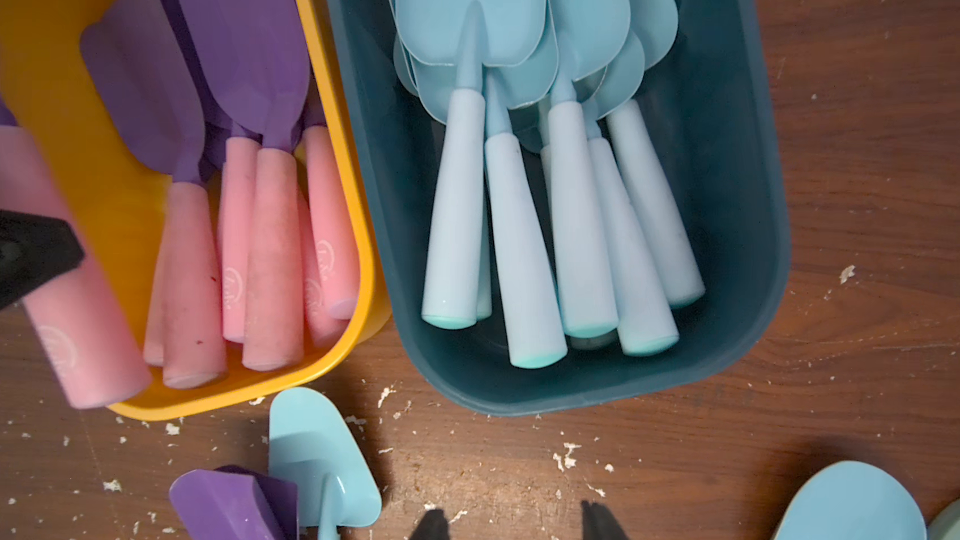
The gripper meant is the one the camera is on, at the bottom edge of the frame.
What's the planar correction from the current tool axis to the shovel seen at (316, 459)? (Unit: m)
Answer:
To center the shovel seen at (316, 459) on the tool axis, the gripper moves 0.113 meters to the left and 0.099 meters down.
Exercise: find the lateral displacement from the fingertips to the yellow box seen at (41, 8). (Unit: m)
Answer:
Approximately 0.245 meters to the left.
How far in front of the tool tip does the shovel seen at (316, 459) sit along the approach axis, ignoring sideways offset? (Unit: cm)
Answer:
The shovel seen at (316, 459): 11.5 centimeters.
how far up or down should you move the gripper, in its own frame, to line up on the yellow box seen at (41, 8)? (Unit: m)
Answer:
In gripper coordinates, the vertical correction needed to align with the yellow box seen at (41, 8) is 0.133 meters up.
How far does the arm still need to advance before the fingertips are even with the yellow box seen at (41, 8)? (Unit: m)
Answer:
The yellow box seen at (41, 8) is 0.186 meters ahead.
